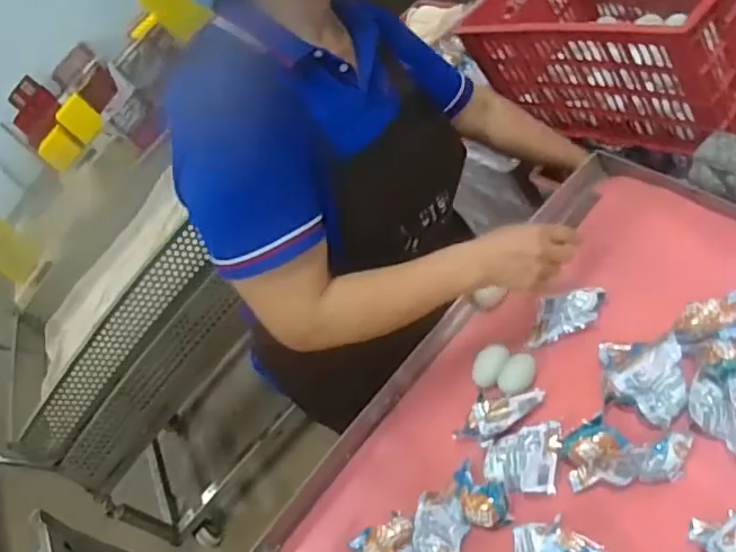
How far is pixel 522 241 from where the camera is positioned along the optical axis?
79.5 centimetres

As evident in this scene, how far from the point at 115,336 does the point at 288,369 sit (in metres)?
1.02

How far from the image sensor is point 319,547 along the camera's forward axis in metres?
0.96

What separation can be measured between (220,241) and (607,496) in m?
0.52

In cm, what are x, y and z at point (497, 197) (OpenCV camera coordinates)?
(25.7, -16.2, 139.5)

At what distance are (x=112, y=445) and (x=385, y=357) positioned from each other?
60.22 inches

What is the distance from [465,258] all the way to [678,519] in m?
0.38

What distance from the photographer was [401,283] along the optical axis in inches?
31.16

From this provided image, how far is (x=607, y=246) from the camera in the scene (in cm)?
91.9

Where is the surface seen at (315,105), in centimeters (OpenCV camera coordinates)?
(-6.6, -19.5, 78.1)

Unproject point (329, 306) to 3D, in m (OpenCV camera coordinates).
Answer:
(-0.044, 0.034, 0.793)

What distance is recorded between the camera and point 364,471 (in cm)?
97.7

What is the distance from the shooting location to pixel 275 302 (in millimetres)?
803

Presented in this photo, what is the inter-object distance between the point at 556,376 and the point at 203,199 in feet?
1.60

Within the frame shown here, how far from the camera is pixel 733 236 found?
0.82 meters

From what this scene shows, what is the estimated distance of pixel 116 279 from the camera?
2.70 m

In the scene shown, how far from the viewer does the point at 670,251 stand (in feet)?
2.82
